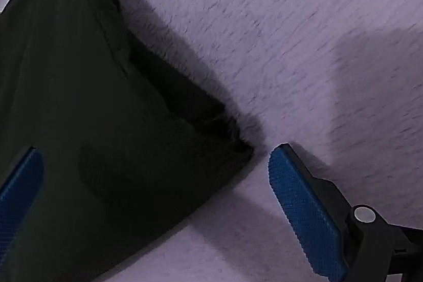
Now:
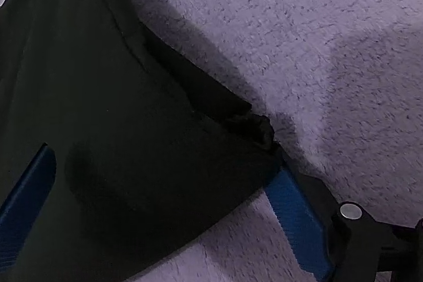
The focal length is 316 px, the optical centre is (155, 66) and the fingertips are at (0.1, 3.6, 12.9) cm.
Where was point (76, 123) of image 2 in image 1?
[70, 123]
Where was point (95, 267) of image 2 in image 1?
[89, 263]
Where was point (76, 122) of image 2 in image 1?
[70, 123]
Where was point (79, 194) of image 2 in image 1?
[71, 197]
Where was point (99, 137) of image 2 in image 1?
[97, 140]
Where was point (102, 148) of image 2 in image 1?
[102, 150]
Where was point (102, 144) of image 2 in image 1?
[101, 147]
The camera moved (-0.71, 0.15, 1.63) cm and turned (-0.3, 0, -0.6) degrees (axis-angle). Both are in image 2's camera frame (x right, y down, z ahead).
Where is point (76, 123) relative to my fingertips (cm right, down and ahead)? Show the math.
Same point in image 1: (70, 123)
Lens distortion: small
With the camera's turn undone = (70, 123) rotated by (0.3, 0, 0.6) degrees = (69, 120)
Parallax in x = 69 − 76 = -7 px, too small to triangulate
Depth ≈ 16.2 cm
Right of the camera ≈ -4.2 cm
Down from the camera ≈ 3.0 cm
From the fingertips = (right, down, depth) − fingertips = (-4.2, 3.0, 16.2) − (0.1, 3.6, 12.9) = (-4.3, -0.6, 3.3) cm
Between the fingers? no
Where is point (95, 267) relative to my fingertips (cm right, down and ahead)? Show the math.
Same point in image 1: (89, 263)
Lens distortion: too large to triangulate
Depth ≈ 13.6 cm
Right of the camera ≈ -3.0 cm
Down from the camera ≈ 10.3 cm
From the fingertips = (right, down, depth) − fingertips = (-3.0, 10.3, 13.6) − (0.1, 3.6, 12.9) = (-3.1, 6.7, 0.7) cm
Between the fingers? no
